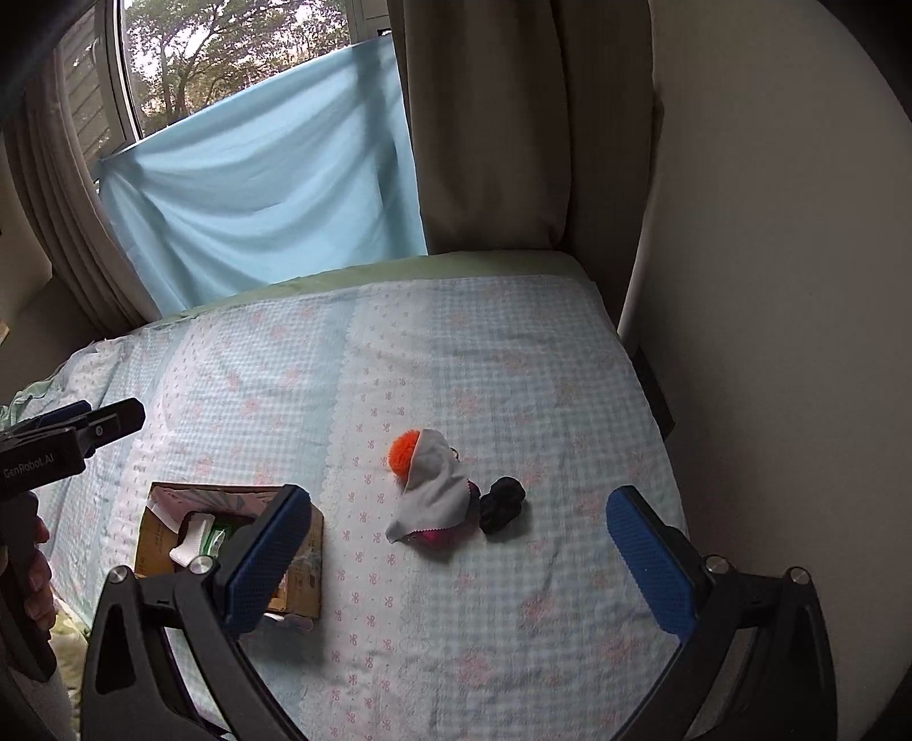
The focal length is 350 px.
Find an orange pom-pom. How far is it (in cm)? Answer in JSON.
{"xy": [403, 446], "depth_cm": 47.9}
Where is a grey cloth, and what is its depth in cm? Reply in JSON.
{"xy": [435, 497], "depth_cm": 44.2}
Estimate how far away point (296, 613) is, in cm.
32.9
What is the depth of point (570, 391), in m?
0.57
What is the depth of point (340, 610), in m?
0.39
